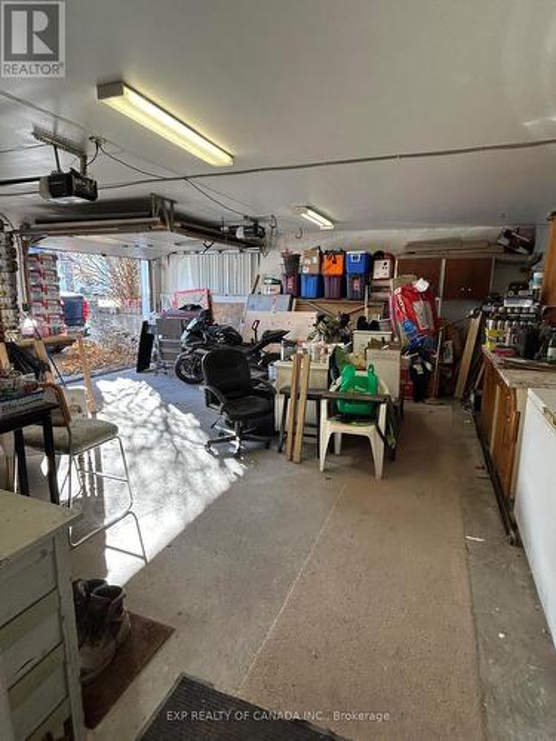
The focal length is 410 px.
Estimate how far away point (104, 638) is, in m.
1.60
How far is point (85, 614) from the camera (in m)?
1.65
